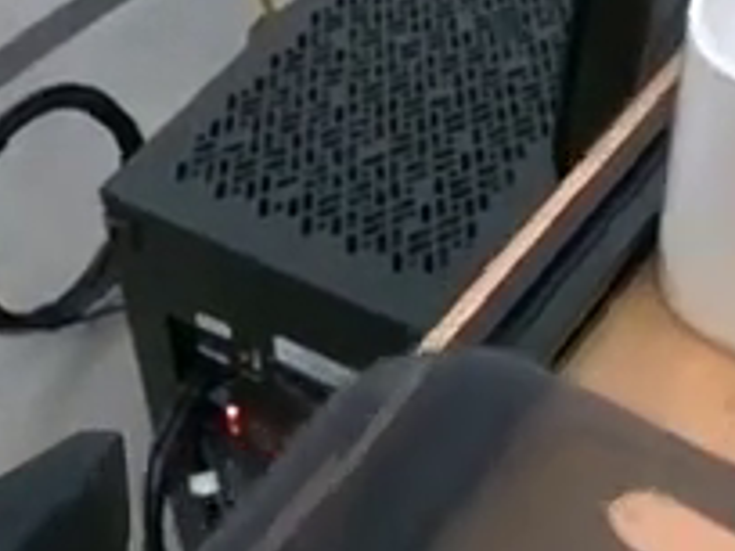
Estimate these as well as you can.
1. I want to know how far point (x=37, y=329) is from the camera. Answer in a sentence.
The picture puts point (x=37, y=329) at a depth of 1285 mm.
2. i need the depth for point (x=668, y=95)
Answer in a sentence.
The range from the camera to point (x=668, y=95) is 326 mm.
3. Which is at a greater distance from the camera, point (x=509, y=37) or point (x=63, y=253)? Answer in a sentence.
Of point (x=509, y=37) and point (x=63, y=253), the camera is farther from point (x=63, y=253).
4. What is the depth value of point (x=444, y=235)? Answer in a sentence.
The estimated depth of point (x=444, y=235) from the camera is 687 mm.
